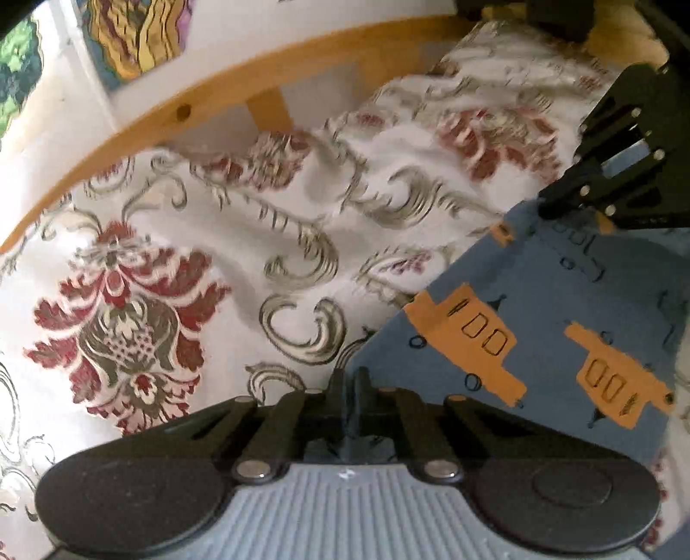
Prompt: Please compare the surface at x=591, y=295 and the surface at x=452, y=194 and say which is nearer to the camera.
Response: The surface at x=591, y=295

Prompt: At what distance from the camera does the floral bedspread located at x=242, y=241 appear? (in centimeters)
Response: 23.4 cm

Prompt: Which of the surface at x=384, y=47 or the surface at x=462, y=94 is the shorter distance from the camera?
Response: The surface at x=462, y=94

Prompt: I want the one farther from the camera, the surface at x=207, y=525 or the surface at x=610, y=178.
Response: The surface at x=610, y=178

